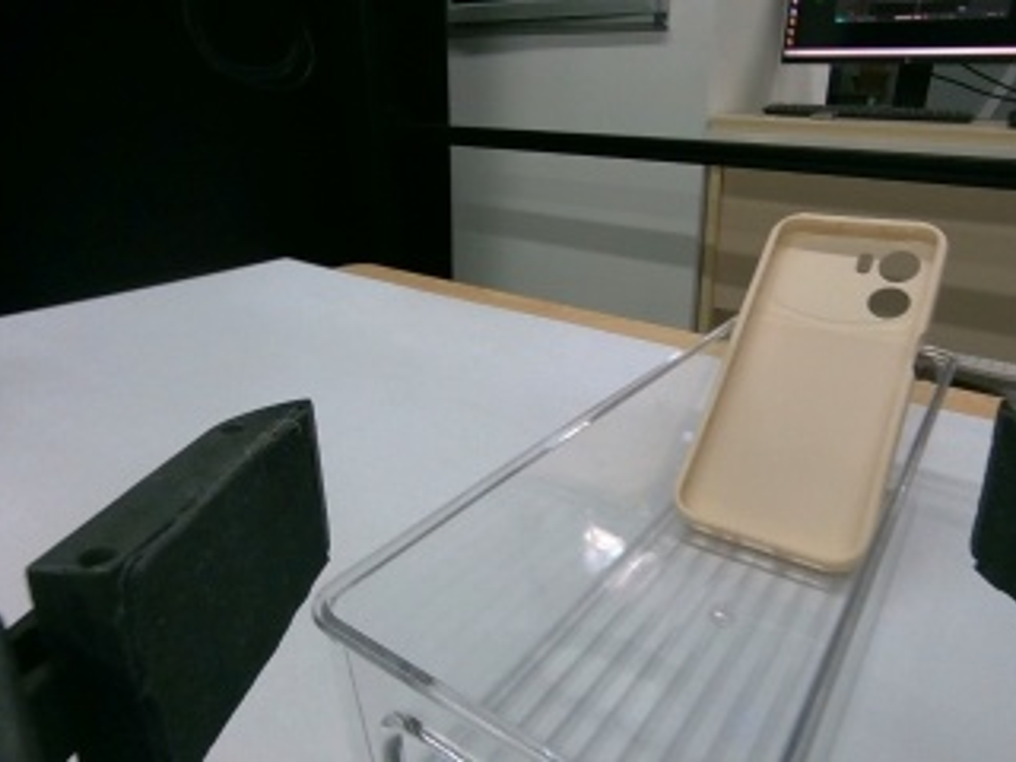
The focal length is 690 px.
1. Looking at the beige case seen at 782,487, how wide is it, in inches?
My estimate is 3.0 in.
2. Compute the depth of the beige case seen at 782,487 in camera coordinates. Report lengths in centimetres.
About 28.4 cm from the camera.
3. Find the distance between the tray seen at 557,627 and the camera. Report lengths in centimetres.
Maybe 23.8 cm.
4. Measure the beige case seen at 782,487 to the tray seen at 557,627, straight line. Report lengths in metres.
Roughly 0.110 m in a straight line.
